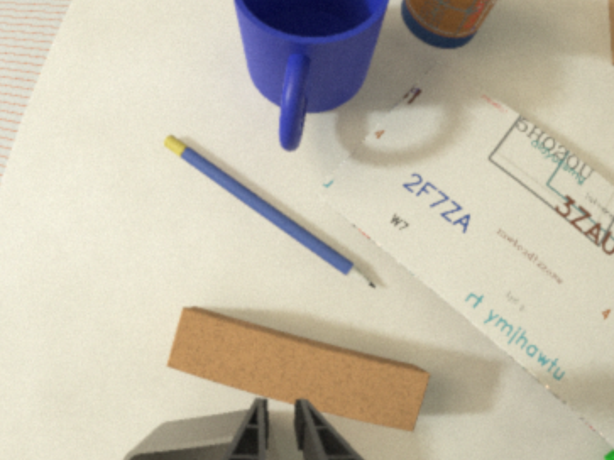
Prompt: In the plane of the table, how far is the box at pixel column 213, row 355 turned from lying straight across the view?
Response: ~15°

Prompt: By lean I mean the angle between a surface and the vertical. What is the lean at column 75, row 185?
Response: ~90°

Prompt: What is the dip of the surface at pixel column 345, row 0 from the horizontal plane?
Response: ~90°

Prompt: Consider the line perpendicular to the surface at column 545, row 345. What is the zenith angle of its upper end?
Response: ~14°

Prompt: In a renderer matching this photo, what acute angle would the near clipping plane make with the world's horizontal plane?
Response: ~8°

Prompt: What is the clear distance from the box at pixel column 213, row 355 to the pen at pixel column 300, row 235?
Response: ~4 cm

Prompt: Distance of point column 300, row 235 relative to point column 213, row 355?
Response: ~8 cm

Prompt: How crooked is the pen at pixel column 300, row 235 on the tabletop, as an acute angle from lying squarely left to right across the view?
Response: ~35°

